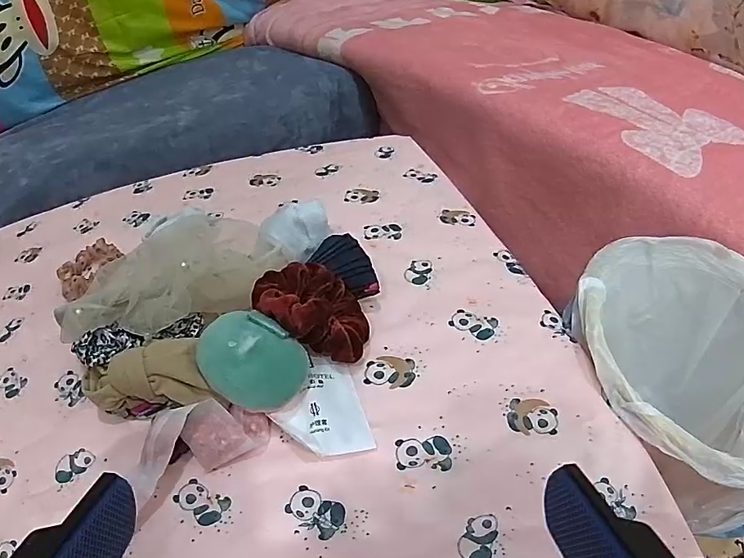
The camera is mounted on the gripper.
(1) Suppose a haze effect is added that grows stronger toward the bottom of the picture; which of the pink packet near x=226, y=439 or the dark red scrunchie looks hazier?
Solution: the pink packet
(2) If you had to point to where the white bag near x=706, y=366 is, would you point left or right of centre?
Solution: right
